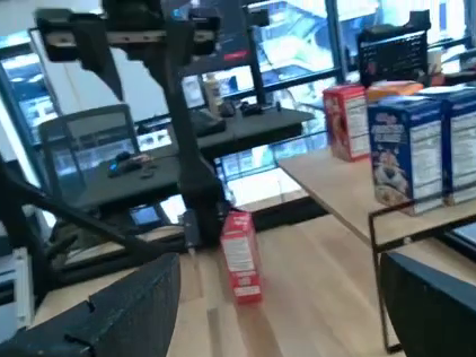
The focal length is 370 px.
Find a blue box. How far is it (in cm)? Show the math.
Location: (404, 116)
Opposite edges: (404, 97), (409, 199)
Size in pixels = sqrt((409 - 404)**2 + (199 - 97)**2) = 102 px
True size ~ 11.2 cm
Distance from the camera = focal length * true size / size in pixels = 370 * 11.2 / 102 = 40.6 cm
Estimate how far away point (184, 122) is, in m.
0.700
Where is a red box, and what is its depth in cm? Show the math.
Location: (344, 97)
Opposite edges: (344, 85), (349, 160)
Size in pixels = sqrt((349 - 344)**2 + (160 - 85)**2) = 75 px
True size ~ 12.7 cm
Distance from the camera = focal length * true size / size in pixels = 370 * 12.7 / 75 = 62.7 cm
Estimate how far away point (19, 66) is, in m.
3.141
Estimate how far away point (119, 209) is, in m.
1.103
